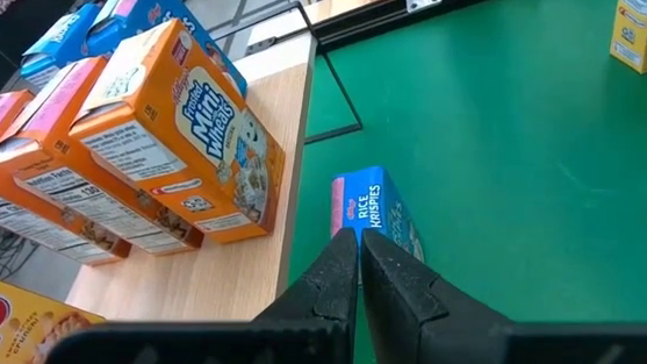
Input: How far is point [440, 288] from where the picture was taken?
a: 35 mm
b: 69 mm
c: 9 mm
d: 18 mm
Output: b
Input: please estimate depth for point [6, 237]
a: 2455 mm
b: 1303 mm
Output: a
Input: Of the two, point [198, 261] and point [624, 145], which is closest to the camera?
a: point [198, 261]
b: point [624, 145]
Output: a
